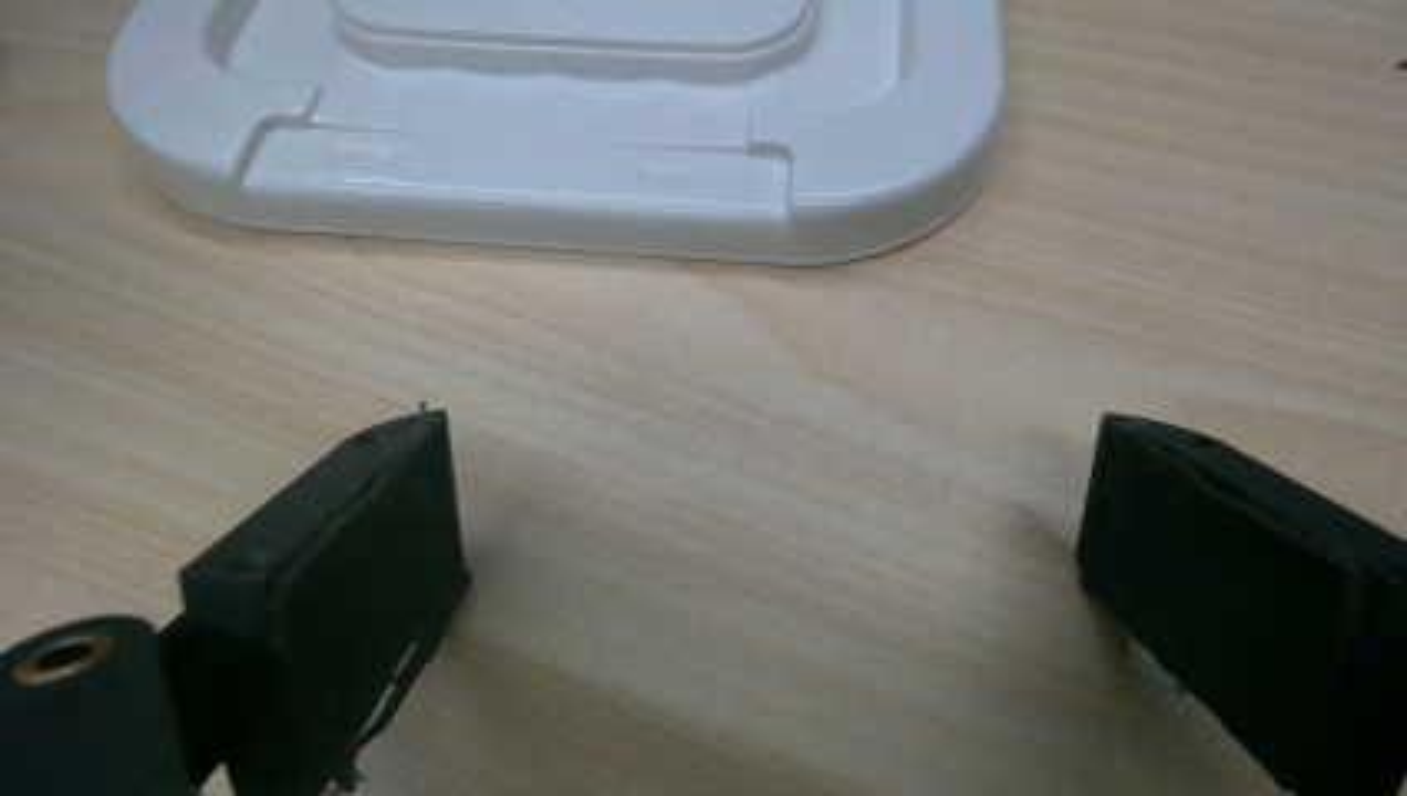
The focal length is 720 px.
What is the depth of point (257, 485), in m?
0.107
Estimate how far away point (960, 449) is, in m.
0.108
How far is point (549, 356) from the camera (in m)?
0.117
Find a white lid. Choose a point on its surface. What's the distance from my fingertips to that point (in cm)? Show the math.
Where the fingertips would meet: at (759, 439), depth ≈ 11.2 cm
White lid: at (758, 131), depth ≈ 12.2 cm
Forward = object depth - fingertip depth = 12.2 - 11.2 = 1.0 cm
Right of the fingertips ≈ 0.1 cm
Down from the fingertips ≈ -5.2 cm
Total distance = √(forward² + right² + down²) = √(1.0² + 0.1² + (-5.2)²) = 5.3 cm
